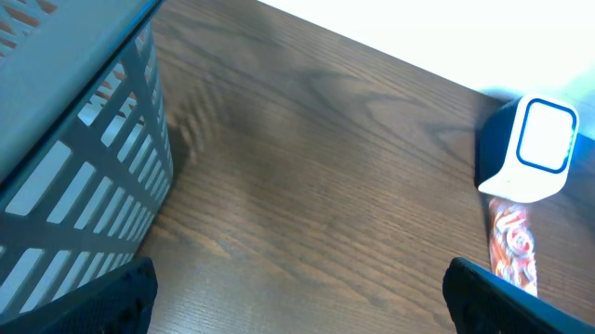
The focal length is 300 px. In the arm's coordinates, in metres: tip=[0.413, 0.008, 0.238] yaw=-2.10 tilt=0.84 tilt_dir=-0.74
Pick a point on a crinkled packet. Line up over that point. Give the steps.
Crinkled packet: at (511, 237)
Spot straight below the gripper: (245, 278)
Error right in the image ≈ 0.350 m
Error up in the image ≈ 0.054 m
Image right, in the arm's axes = (cos(yaw), sin(yaw)) = (cos(-2.10), sin(-2.10)) = (-0.505, -0.863)
Image up, in the arm's axes = (-sin(yaw), cos(yaw)) = (0.863, -0.505)
Move = error right · image right + error up · image up = 0.350 · (-0.505, -0.863) + 0.054 · (0.863, -0.505) = (-0.130, -0.329) m
Target = tip + move = (0.413, 0.008) + (-0.130, -0.329) = (0.283, -0.321) m
Distance to move = √((-0.130)² + (-0.329)²) = 0.354 m
Lined up to begin with (within 0.02 m)? 0.354 ≥ 0.02, so no
